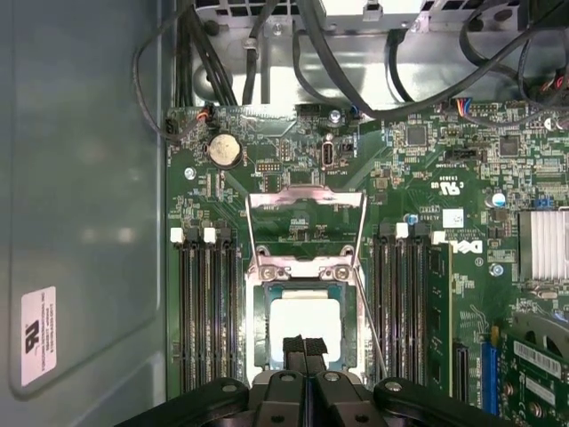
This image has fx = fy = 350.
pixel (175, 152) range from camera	0.232 m
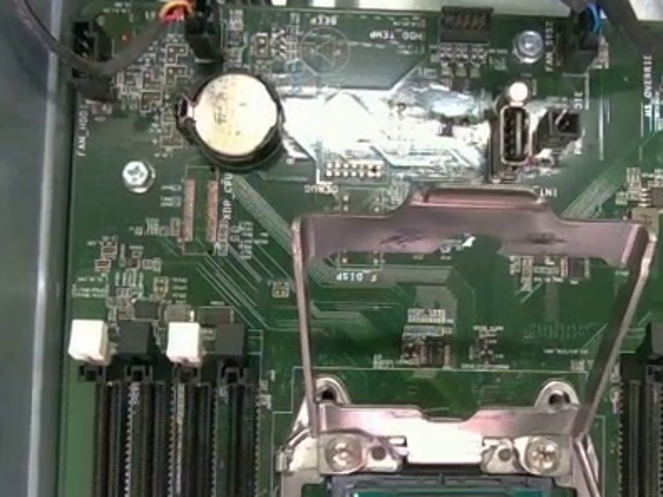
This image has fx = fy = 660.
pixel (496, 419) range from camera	0.150 m
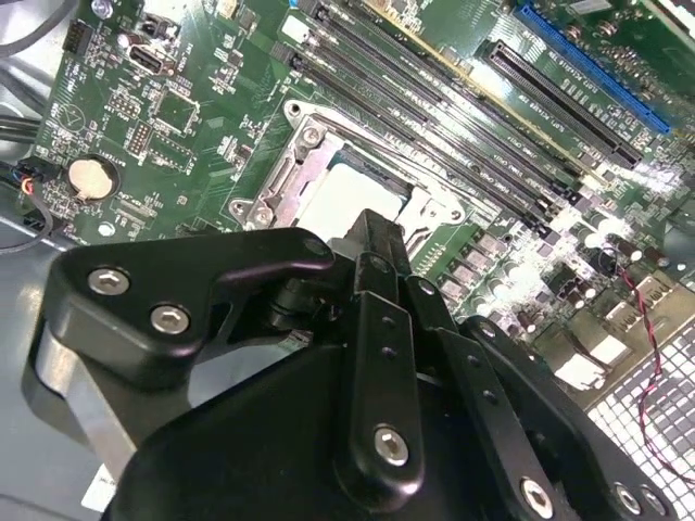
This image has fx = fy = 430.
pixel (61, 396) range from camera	0.075 m
